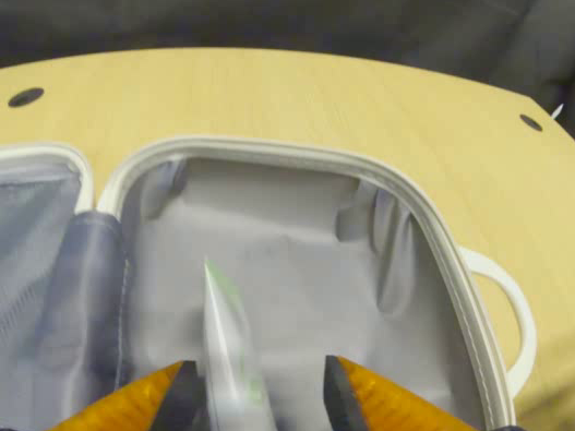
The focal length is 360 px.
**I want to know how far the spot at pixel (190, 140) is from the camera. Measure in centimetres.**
23.0 centimetres

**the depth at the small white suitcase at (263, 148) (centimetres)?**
23.2 centimetres

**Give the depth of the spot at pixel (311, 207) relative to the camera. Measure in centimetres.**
26.7 centimetres

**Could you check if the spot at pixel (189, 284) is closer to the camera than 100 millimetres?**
nope

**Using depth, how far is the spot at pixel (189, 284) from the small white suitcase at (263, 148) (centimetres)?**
11.9 centimetres

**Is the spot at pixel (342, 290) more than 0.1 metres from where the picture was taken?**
yep

